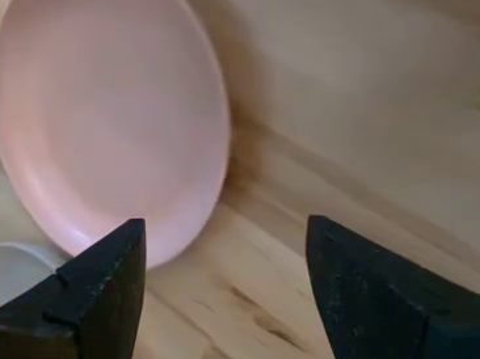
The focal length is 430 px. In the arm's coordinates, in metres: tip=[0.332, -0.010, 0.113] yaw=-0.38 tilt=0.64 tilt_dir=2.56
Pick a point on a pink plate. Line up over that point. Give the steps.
Pink plate: pixel (113, 110)
Spot straight below the gripper: (358, 153)
Gap right in the image ≈ -0.156 m
Gap up in the image ≈ 0.010 m
Image right, in the arm's axes = (cos(yaw), sin(yaw)) = (cos(-0.38), sin(-0.38)) = (0.929, -0.371)
Image up, in the arm's axes = (-sin(yaw), cos(yaw)) = (0.371, 0.929)
Move = gap right × image right + gap up × image up = -0.156 × (0.929, -0.371) + 0.010 × (0.371, 0.929) = (-0.141, 0.067) m
Goal = tip + move = (0.332, -0.010) + (-0.141, 0.067) = (0.191, 0.057) m
Length of the move = √((-0.141)² + 0.067²) = 0.156 m
Lined up before moving (within 0.02 m)? 0.156 ≥ 0.02, so no
